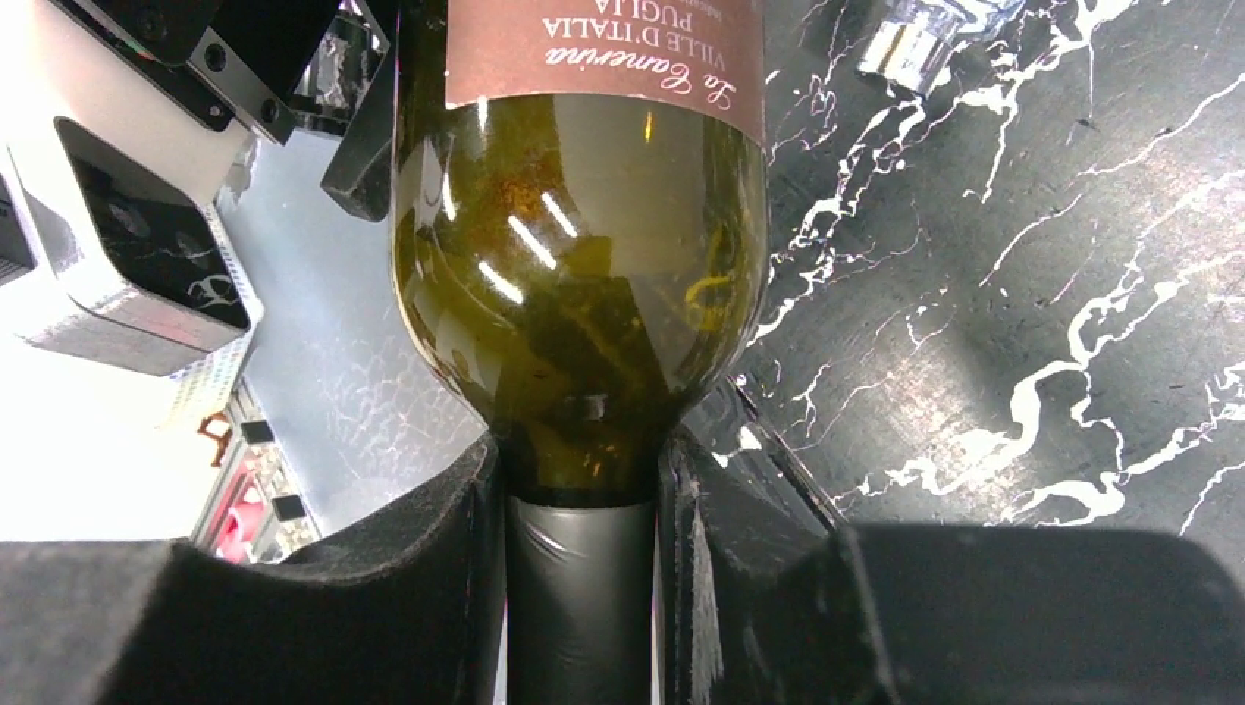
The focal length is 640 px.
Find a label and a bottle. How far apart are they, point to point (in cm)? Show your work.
Label: pixel (659, 50), depth: about 9.7 cm
Bottle: pixel (582, 243), depth: about 9.5 cm
Gap in the image plane: about 3.2 cm
Depth gap = 9.7 - 9.5 = 0.2 cm
Distance = sqrt(gap in the image plane^2 + depth gap^2) = sqrt(3.2^2 + 0.2^2) = 3.2 cm
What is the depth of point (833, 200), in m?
0.338
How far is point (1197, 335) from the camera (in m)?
0.253
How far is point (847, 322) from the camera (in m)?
0.337
